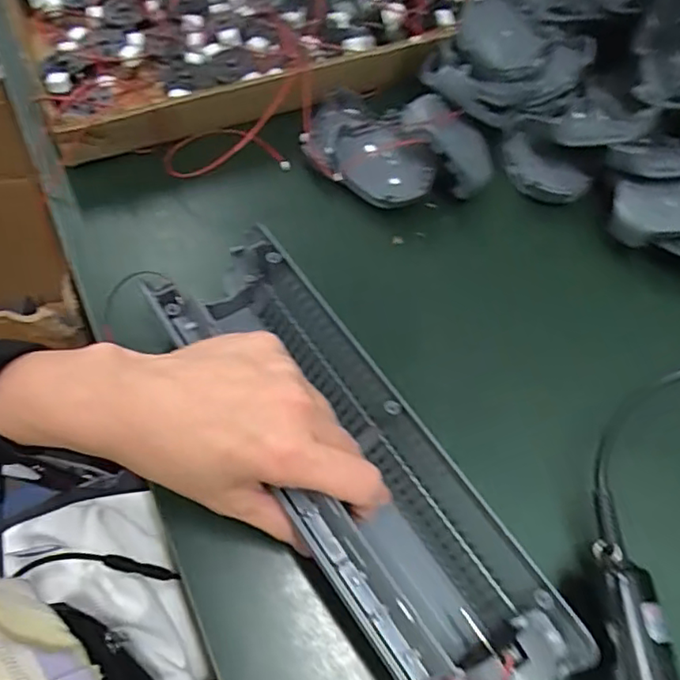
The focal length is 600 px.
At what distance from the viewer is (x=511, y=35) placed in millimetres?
498

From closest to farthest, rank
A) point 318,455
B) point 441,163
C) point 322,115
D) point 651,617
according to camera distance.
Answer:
point 318,455 < point 651,617 < point 441,163 < point 322,115

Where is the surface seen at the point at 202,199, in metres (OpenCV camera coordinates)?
(-0.107, -0.108, 0.459)

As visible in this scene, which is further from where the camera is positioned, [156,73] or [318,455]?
[156,73]

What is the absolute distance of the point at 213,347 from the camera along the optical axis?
29.5 centimetres

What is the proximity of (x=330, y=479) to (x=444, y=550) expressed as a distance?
0.098 m

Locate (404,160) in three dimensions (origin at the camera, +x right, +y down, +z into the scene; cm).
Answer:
(4.7, -13.3, 44.9)

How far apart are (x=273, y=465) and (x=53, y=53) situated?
1.296 ft

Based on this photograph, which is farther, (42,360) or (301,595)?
(301,595)

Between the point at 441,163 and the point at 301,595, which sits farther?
the point at 441,163

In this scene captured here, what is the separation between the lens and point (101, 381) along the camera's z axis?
0.275 m

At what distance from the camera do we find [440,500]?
32.5 cm

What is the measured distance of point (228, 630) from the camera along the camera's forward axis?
31.6 cm

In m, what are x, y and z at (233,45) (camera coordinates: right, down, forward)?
(-0.086, -0.234, 0.478)

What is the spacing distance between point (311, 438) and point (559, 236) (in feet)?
0.964

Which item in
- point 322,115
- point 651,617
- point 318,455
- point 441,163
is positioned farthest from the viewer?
point 322,115

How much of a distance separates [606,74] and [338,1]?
0.753 ft

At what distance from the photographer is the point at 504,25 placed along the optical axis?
1.619ft

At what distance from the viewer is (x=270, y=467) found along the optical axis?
26.5 cm

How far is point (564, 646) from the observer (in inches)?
11.18

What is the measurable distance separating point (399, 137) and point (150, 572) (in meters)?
0.403

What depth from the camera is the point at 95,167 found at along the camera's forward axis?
452 mm

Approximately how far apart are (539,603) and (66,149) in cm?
42.8
